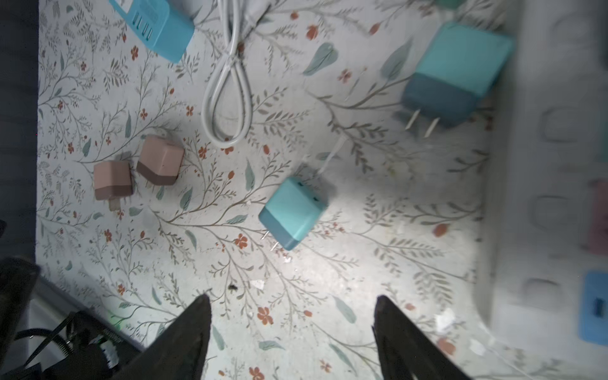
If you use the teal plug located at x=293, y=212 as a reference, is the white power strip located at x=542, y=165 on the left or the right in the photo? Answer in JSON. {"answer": "right"}
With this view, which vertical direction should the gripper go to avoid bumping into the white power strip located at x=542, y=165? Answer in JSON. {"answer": "down"}
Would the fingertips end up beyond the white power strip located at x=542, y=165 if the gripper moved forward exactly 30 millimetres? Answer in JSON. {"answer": false}
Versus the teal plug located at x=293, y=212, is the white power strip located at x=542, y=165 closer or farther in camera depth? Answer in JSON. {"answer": "closer"}
